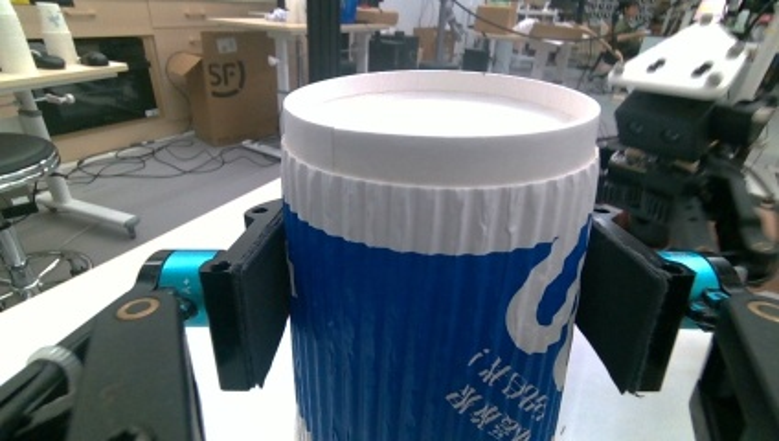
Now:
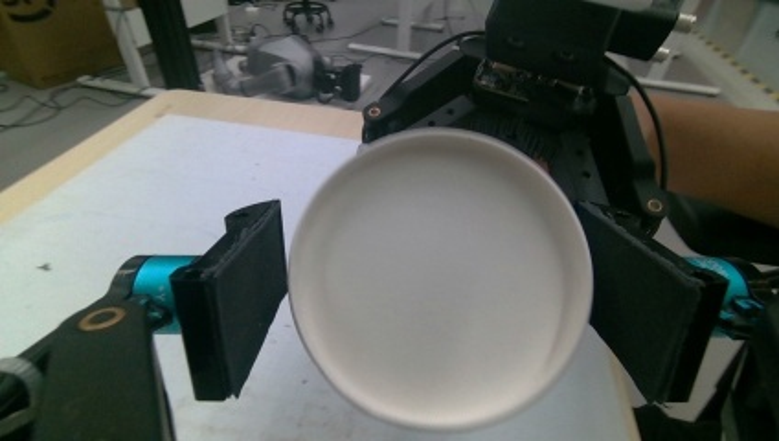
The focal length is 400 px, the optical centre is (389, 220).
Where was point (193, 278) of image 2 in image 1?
on the gripper
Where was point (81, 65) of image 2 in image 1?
[248, 131]
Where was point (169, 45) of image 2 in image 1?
hidden
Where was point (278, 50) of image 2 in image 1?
hidden
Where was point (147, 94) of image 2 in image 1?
hidden
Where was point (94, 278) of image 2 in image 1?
hidden
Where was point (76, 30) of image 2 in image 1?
[252, 105]
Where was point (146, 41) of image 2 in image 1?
hidden
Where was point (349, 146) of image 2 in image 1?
hidden
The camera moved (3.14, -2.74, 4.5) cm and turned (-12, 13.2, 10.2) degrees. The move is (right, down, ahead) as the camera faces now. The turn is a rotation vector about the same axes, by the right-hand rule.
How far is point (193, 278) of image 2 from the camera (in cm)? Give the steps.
Same point in image 1: it moves with the camera, so can't triangulate
Estimated depth: about 6.9 cm
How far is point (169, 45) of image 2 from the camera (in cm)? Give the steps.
Same point in image 1: hidden, so can't triangulate
Estimated depth: about 116.1 cm
